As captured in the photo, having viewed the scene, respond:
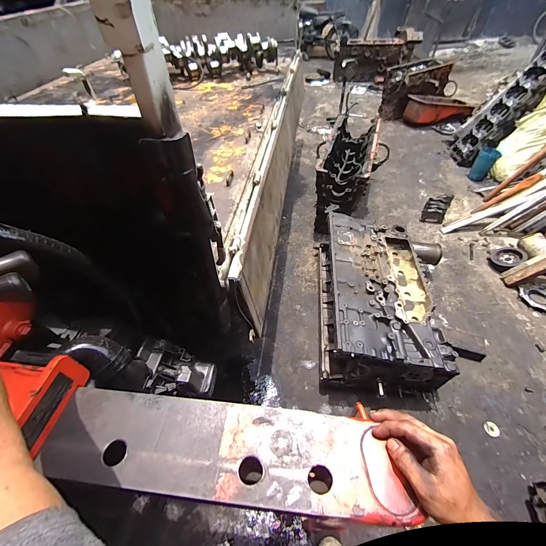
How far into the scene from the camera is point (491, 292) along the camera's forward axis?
1737 mm

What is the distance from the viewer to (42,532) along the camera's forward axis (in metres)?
0.140

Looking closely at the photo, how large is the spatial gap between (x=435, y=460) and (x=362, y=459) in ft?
0.286

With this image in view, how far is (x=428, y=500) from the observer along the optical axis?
11.81 inches

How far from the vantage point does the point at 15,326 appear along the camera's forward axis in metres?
0.641

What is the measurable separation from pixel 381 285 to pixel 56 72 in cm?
270.6

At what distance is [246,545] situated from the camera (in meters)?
1.022

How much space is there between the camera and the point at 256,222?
1.083 m

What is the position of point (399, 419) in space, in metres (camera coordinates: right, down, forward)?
(0.168, 0.193, 0.363)

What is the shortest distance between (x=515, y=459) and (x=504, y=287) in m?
1.011

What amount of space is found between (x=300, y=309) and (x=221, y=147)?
3.311ft

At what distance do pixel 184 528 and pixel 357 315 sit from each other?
108.0 centimetres

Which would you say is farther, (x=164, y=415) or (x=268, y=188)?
(x=268, y=188)

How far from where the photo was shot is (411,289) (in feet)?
4.717

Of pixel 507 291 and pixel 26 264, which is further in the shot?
pixel 507 291

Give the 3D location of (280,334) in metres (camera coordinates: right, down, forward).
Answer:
(0.044, 0.359, 1.598)

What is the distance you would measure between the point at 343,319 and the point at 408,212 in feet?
5.108

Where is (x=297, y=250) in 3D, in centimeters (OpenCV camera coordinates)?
(18.2, -17.3, 206.1)

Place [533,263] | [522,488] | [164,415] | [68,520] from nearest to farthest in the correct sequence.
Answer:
[68,520] < [164,415] < [522,488] < [533,263]

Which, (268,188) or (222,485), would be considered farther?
(268,188)

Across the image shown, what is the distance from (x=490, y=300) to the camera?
1699 millimetres

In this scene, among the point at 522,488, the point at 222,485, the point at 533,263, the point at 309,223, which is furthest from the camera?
the point at 309,223

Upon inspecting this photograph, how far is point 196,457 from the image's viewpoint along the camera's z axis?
0.366m
